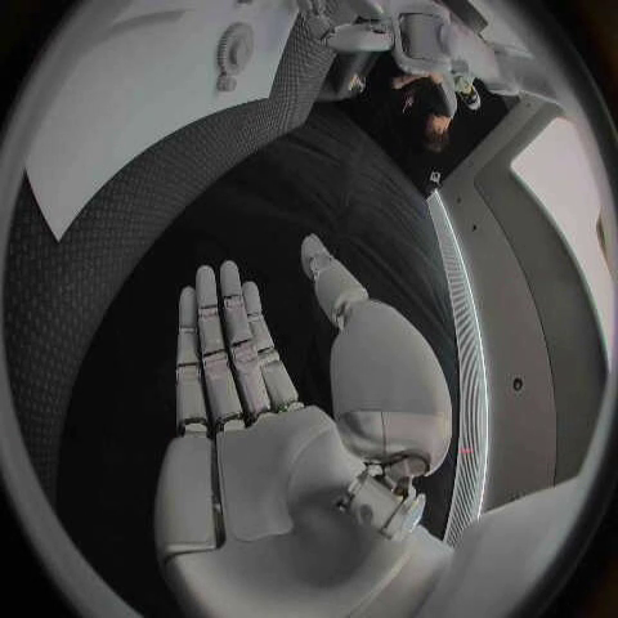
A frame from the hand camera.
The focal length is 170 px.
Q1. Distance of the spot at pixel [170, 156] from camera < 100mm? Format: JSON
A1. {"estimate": false}

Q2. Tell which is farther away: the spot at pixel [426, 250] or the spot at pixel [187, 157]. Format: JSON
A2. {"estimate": "spot at pixel [426, 250]"}

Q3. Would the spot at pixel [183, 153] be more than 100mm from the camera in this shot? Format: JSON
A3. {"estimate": true}

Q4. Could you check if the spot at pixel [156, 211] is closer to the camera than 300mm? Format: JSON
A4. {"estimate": true}

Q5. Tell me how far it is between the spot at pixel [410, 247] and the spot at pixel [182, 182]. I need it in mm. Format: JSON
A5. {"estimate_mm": 1537}

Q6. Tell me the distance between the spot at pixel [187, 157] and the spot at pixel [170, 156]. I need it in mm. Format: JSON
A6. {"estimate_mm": 33}

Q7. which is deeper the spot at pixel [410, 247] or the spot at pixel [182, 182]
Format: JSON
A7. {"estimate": "spot at pixel [410, 247]"}

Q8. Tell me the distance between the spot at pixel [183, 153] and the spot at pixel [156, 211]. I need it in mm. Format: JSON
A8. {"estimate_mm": 72}

